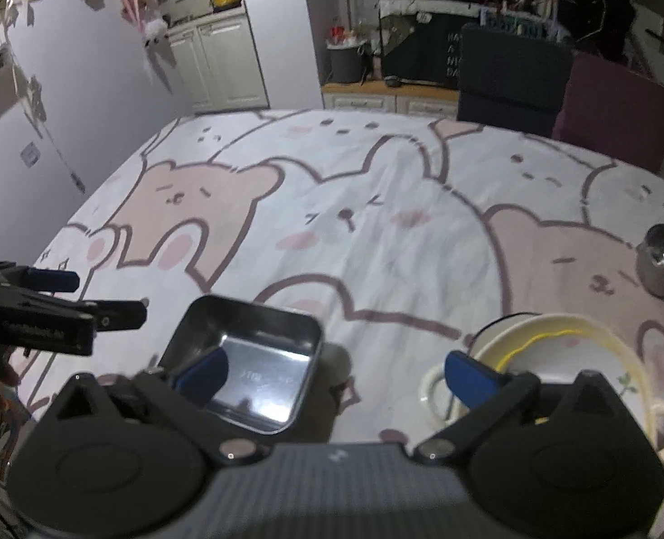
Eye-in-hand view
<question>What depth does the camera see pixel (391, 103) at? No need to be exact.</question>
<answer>2.02 m</answer>
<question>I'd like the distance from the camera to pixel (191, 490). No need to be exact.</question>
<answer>0.04 m</answer>
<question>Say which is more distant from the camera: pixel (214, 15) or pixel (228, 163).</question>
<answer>pixel (214, 15)</answer>
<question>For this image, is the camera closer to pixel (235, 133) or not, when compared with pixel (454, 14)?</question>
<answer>yes</answer>
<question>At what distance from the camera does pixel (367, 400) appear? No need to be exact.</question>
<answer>0.27 m</answer>
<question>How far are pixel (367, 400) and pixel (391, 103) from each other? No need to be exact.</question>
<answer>2.16 m</answer>
